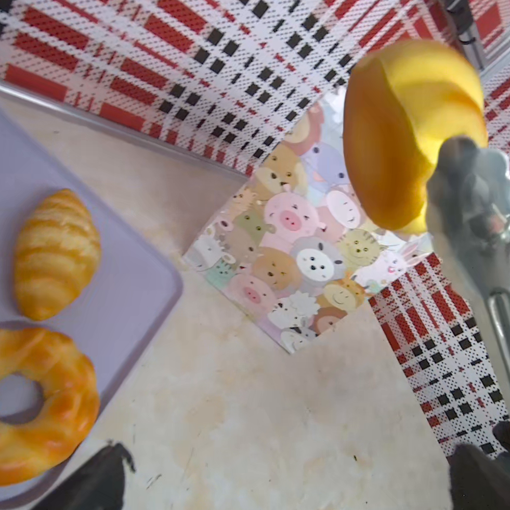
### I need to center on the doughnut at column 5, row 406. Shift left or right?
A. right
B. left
B

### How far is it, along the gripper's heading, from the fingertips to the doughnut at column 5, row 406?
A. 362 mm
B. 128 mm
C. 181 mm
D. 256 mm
B

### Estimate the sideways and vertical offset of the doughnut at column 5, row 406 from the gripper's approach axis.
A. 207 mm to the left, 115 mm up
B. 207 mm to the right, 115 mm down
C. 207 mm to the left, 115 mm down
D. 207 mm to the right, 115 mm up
C

